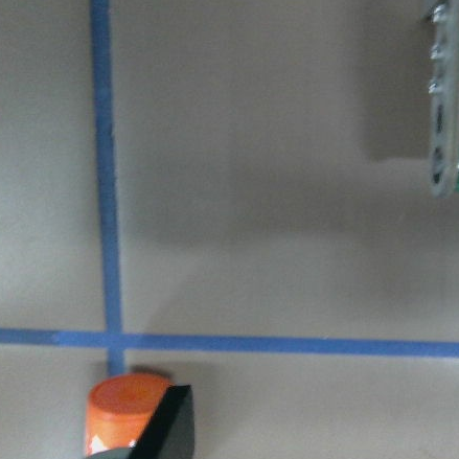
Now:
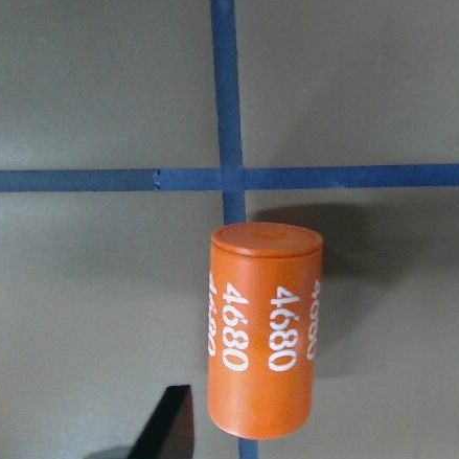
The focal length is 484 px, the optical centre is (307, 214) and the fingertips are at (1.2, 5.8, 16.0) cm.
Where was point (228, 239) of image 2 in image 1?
[99, 400]
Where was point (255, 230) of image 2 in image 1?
[125, 386]
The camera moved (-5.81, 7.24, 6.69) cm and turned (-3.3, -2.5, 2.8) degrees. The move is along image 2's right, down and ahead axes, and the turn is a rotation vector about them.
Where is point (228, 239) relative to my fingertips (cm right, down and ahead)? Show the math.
In image 1: (99, 400)
Lens distortion: small
Without the rotation = (99, 400) rotated by (3.3, 2.5, -2.8) degrees = (136, 375)
Parallax in y = 375 - 239 = 136 px
Pixels from centre = 375 - 214 = 161 px
Depth = (focal length × move down - pixels from centre × move ahead) / parallax = (484 × 7.24 - 161 × 6.69) / 136 = (3504.16 - 1077.09) / 136 = 2427.07 / 136 = 17.8 cm
Right of the camera = (x - centre x) × depth / focal length = (228 - 307) × 17.8 / 484 = -2.9 cm
Down from the camera = (y - centre y) × depth / focal length = (239 - 214) × 17.8 / 484 = 0.9 cm
Offset = (right, down, depth) - fingertips = (-2.9, 0.9, 17.8) - (1.2, 5.8, 16.0) = (-4.1, -4.9, 1.8) cm
Is that point where the fingertips would close? no
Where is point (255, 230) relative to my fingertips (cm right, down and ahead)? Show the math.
In image 1: (125, 386)
Lens distortion: small
Without the rotation = (125, 386) rotated by (3.3, 2.5, -2.8) degrees = (159, 361)
Parallax in y = 361 - 230 = 131 px
Pixels from centre = 361 - 214 = 147 px
Depth = (focal length × move down - pixels from centre × move ahead) / parallax = (484 × 7.24 - 147 × 6.69) / 131 = (3504.16 - 983.43) / 131 = 2520.73 / 131 = 19.2 cm
Right of the camera = (x - centre x) × depth / focal length = (255 - 307) × 19.2 / 484 = -2.1 cm
Down from the camera = (y - centre y) × depth / focal length = (230 - 214) × 19.2 / 484 = 0.6 cm
Offset = (right, down, depth) - fingertips = (-2.1, 0.6, 19.2) - (1.2, 5.8, 16.0) = (-3.3, -5.2, 3.2) cm
Is that point where the fingertips would close? no
